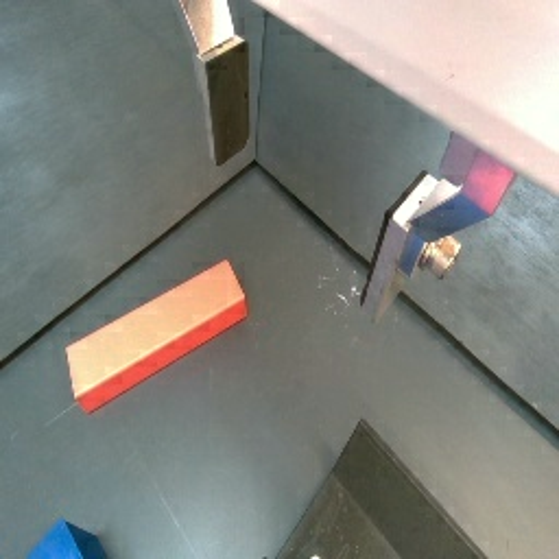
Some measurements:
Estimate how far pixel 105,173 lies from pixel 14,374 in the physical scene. About 0.160 meters, straight-line.
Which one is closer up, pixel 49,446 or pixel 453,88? Pixel 453,88, by the look of it.
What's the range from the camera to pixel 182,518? Approximately 0.249 meters.
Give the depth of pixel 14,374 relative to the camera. Roughly 0.300 meters.
